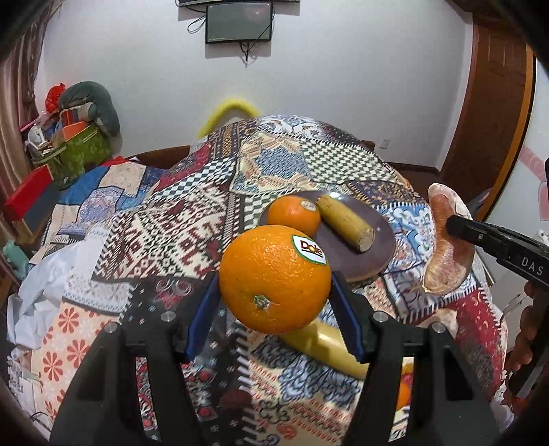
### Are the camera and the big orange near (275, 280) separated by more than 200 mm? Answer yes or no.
no

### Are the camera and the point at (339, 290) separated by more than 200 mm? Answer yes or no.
no

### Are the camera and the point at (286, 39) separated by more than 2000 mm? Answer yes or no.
no

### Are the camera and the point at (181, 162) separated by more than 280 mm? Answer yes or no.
yes

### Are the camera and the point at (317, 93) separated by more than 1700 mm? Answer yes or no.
no

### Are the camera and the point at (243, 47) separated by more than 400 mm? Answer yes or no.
yes

